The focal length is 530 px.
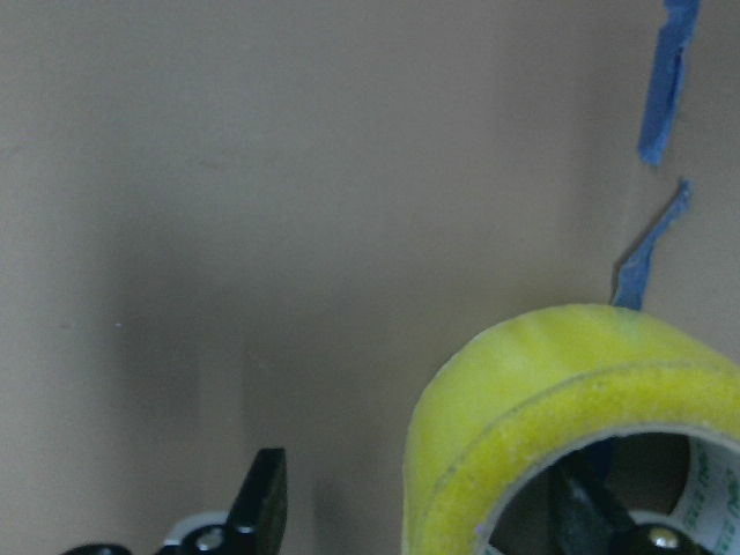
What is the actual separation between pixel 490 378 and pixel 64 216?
0.133 m

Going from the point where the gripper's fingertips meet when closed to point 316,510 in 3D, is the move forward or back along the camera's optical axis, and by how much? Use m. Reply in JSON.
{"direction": "forward", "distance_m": 0.020}

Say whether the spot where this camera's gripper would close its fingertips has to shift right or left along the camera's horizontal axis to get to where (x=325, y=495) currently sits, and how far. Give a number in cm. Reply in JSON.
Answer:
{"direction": "left", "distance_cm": 2.8}

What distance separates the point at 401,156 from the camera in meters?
0.156

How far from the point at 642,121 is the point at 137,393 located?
0.575ft

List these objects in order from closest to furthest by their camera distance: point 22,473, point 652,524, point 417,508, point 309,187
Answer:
point 652,524 < point 417,508 < point 309,187 < point 22,473

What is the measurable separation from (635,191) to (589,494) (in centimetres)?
8.7

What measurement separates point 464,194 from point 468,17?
0.159 ft

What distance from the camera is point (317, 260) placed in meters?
0.163

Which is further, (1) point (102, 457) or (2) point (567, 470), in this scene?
(1) point (102, 457)

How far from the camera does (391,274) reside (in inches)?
6.43

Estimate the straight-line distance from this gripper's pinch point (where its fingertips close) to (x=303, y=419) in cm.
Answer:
3.9

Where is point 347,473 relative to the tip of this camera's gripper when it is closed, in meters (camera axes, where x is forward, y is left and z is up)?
(0.017, 0.021, -0.007)

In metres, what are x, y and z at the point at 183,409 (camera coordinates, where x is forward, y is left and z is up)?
(0.173, 0.062, -0.043)

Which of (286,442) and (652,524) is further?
(286,442)

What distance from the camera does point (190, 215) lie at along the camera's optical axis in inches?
6.30

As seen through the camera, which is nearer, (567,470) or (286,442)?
(567,470)

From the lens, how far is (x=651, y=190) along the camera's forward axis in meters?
0.157

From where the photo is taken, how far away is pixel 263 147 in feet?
0.511

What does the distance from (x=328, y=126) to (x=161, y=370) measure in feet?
0.305

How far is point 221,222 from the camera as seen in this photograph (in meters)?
0.160

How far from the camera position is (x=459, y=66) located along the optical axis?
151mm

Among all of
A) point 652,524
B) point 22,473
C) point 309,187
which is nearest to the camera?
point 652,524

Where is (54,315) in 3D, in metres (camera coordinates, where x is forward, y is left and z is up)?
(0.167, 0.100, -0.012)

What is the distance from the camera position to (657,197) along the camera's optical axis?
15.8 centimetres

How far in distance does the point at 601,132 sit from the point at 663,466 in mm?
109

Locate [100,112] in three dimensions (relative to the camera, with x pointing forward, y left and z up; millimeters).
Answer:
(154, 79, 47)
